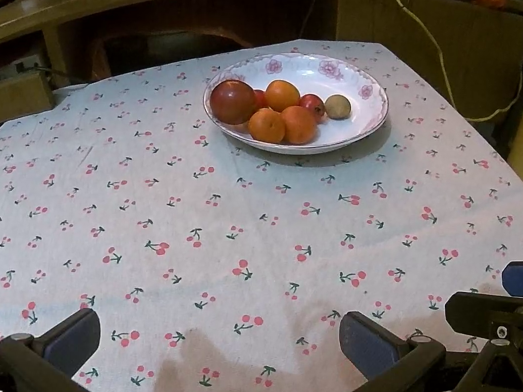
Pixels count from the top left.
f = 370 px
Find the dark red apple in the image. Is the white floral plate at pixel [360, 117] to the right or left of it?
right
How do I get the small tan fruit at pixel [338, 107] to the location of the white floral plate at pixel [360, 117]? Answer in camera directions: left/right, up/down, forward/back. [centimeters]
2.5 centimeters to the right, 0.8 centimeters down, 0.3 centimeters forward
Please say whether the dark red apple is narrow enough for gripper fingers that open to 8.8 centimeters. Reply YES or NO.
YES
